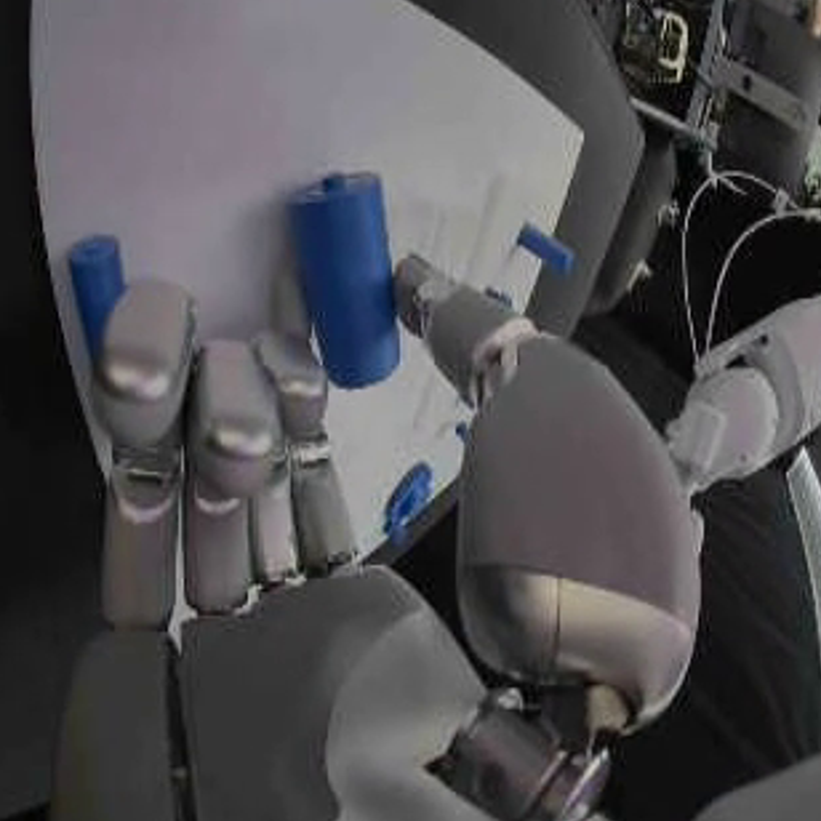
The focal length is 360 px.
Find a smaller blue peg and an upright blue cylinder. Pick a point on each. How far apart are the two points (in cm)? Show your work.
Smaller blue peg: at (94, 286), depth: about 7.7 cm
Upright blue cylinder: at (347, 273), depth: about 11.7 cm
Difference in the image plane: about 6.5 cm
Depth difference = 11.7 - 7.7 = 4.0 cm
Distance = sqrt(difference in the image plane^2 + depth difference^2) = sqrt(6.5^2 + 4.0^2) = 7.6 cm
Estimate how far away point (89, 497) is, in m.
0.12
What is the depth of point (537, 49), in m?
0.17
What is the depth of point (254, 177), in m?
0.11
